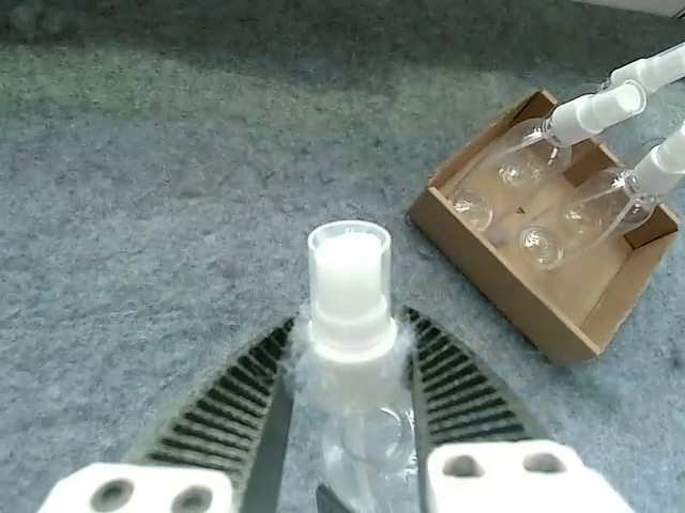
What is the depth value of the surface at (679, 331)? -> 38.3 centimetres
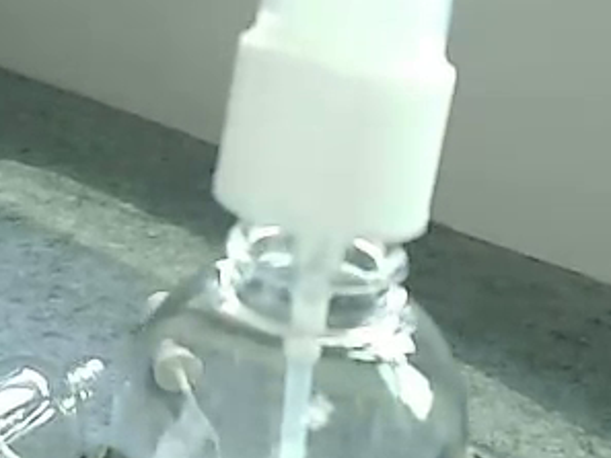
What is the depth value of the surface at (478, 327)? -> 42.1 centimetres
